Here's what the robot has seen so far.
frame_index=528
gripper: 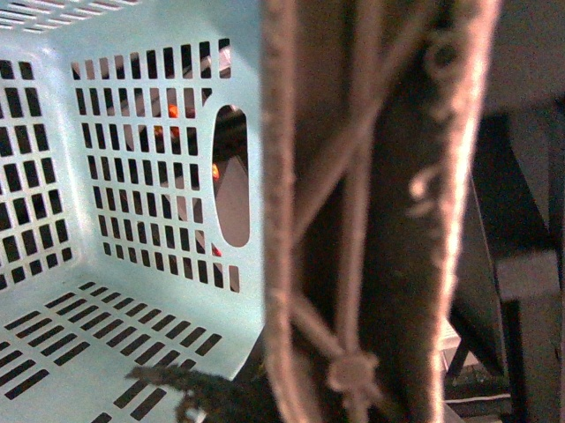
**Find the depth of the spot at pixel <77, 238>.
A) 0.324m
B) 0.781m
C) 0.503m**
A

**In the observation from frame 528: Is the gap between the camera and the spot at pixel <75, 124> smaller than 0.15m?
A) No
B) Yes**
A

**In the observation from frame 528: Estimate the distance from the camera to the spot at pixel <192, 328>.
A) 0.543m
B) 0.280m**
B

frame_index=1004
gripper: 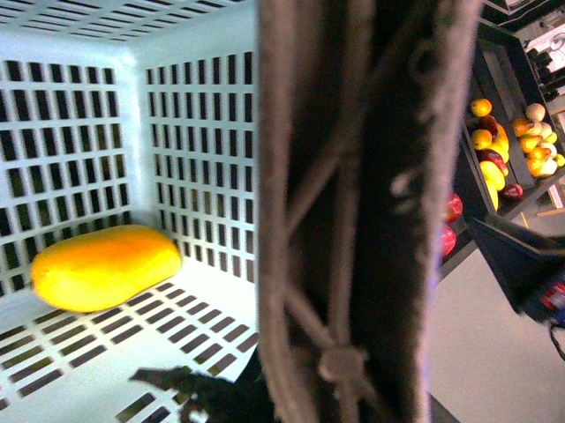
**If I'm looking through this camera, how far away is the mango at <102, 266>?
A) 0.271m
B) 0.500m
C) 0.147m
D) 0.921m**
A

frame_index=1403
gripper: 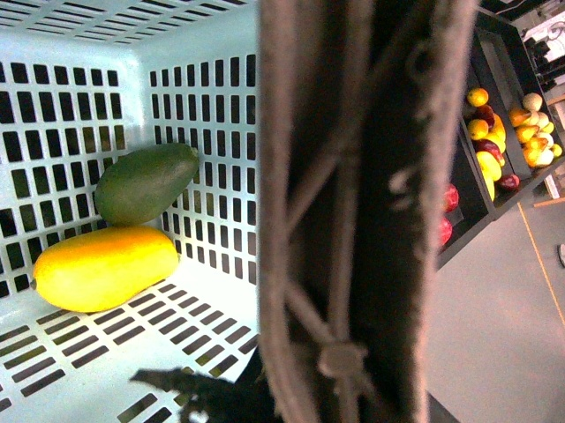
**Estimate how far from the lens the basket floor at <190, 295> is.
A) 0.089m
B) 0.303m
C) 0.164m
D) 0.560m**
B

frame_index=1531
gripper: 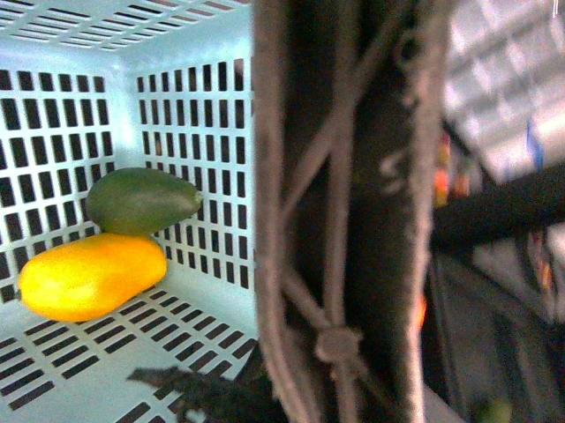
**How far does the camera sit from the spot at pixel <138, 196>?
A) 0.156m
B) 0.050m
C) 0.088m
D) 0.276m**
D

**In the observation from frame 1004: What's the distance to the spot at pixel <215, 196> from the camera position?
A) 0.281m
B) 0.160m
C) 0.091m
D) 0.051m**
A

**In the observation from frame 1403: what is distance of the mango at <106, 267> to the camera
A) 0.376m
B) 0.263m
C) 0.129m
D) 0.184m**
B

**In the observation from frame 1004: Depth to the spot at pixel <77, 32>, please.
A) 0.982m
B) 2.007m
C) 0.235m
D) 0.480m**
C

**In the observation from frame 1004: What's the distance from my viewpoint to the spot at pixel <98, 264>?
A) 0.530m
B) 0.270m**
B

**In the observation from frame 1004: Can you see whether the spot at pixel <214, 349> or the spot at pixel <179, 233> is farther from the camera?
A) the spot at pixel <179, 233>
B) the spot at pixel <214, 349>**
A

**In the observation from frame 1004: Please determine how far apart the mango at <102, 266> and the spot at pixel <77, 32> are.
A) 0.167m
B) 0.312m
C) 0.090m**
A

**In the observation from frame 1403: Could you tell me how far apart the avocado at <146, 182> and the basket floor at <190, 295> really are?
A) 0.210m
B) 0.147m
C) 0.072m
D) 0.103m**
D

